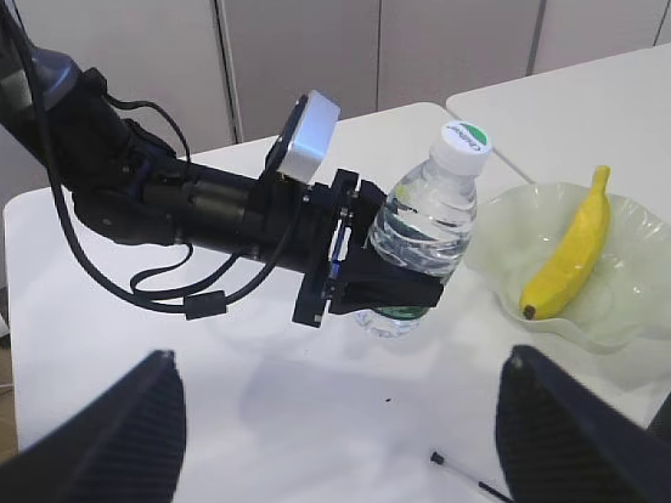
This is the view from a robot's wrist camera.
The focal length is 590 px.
Query: Tell me the distance from the camera to the plate at pixel (633, 323). Tell me briefly.
Result: Somewhere near 558 mm.
Query: Tell me the distance from the camera to the spot at pixel (636, 122). Tell me briefly.
Result: Somewhere near 845 mm.
Query: Tell me the distance from the camera to the spot at pixel (405, 450). Tell me briefly.
Result: Somewhere near 484 mm.
Query: Tell me the distance from the camera to the spot at pixel (415, 68). Tell me briefly.
Result: Somewhere near 1572 mm.
Query: Tell me the distance from the camera to the spot at pixel (32, 498). Tell me briefly.
Result: Somewhere near 72 mm.
Query: Tell me the distance from the camera to the spot at pixel (105, 269). Tell me briefly.
Result: Somewhere near 648 mm.
Query: The spot at pixel (355, 264) vs the spot at pixel (277, 133): is the first one farther from the camera? Write 1 for yes and 0 for no.
Result: 0
